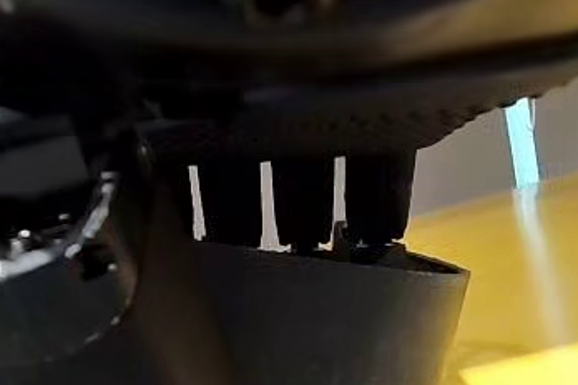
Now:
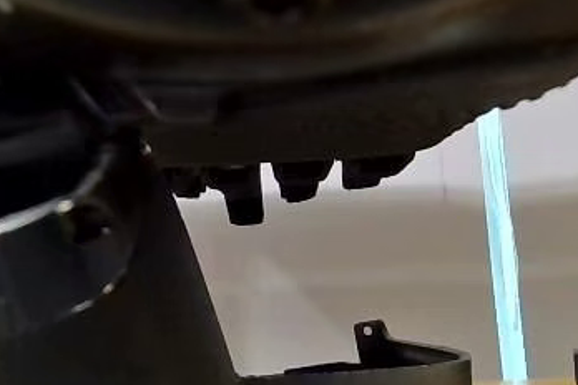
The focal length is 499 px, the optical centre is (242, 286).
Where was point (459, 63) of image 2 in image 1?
on the gripper
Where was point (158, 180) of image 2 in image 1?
on the gripper
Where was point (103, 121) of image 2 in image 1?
on the gripper
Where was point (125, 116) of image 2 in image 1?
on the gripper
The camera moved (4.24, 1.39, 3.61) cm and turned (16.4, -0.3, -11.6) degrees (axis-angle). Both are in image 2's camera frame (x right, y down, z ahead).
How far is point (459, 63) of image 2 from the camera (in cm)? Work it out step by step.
In image 1: it moves with the camera, so can't triangulate
Depth ≈ 6.1 cm
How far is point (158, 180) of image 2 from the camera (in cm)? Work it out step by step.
In image 1: it moves with the camera, so can't triangulate
Depth ≈ 6.3 cm
